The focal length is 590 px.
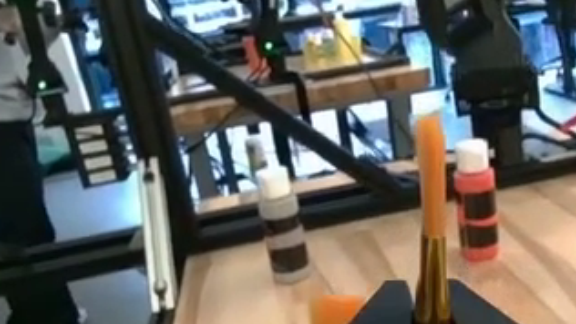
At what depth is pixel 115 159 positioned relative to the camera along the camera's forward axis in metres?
1.711

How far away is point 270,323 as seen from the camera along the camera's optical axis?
453mm

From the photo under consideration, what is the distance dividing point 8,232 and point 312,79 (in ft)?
3.598

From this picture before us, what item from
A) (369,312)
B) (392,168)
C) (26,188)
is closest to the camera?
(369,312)

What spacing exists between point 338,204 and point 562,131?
277 millimetres

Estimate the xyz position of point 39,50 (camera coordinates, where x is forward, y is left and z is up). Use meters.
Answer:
(1.674, 0.631, 0.286)

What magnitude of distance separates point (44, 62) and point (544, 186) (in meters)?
1.429

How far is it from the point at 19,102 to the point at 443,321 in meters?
2.010

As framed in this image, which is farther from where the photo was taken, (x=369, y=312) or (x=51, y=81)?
(x=51, y=81)

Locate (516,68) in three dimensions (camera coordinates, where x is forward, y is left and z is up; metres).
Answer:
(0.588, -0.235, 0.097)

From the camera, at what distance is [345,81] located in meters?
1.634

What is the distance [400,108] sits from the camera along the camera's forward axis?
166.8 cm

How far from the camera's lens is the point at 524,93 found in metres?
0.604

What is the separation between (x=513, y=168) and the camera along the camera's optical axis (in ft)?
2.079

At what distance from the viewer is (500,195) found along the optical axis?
61.6cm

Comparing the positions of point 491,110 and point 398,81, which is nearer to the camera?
point 491,110

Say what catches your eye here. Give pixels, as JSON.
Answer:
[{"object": "orange-handled brush", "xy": [429, 186]}]

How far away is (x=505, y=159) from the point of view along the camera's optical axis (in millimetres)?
635
